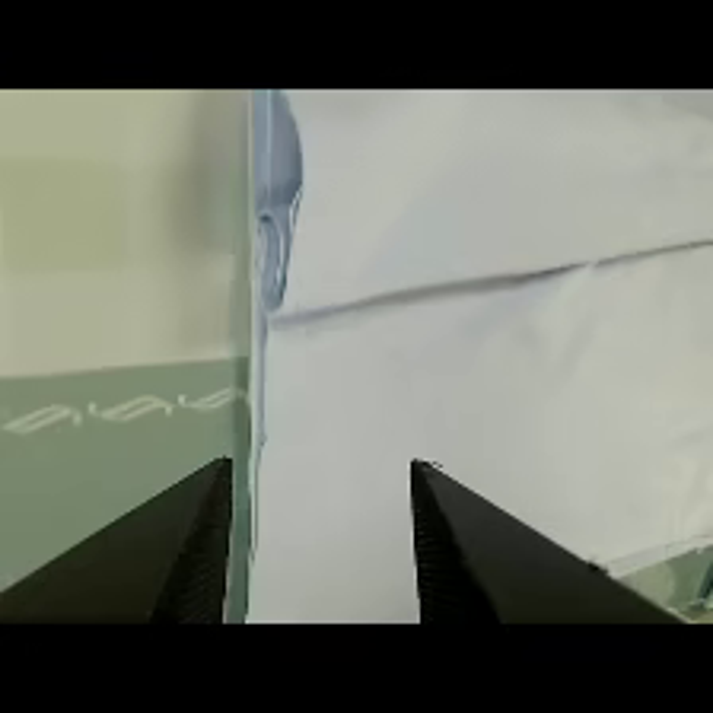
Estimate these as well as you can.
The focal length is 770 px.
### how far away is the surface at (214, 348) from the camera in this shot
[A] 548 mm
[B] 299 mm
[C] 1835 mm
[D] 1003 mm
[B] 299 mm

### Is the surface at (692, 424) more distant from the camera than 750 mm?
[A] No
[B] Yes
[A] No

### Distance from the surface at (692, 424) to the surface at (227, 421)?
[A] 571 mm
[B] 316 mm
[B] 316 mm

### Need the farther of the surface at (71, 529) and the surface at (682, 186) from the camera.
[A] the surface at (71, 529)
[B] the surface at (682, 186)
[B] the surface at (682, 186)

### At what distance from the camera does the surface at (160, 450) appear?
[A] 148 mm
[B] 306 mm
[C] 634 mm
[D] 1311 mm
[B] 306 mm

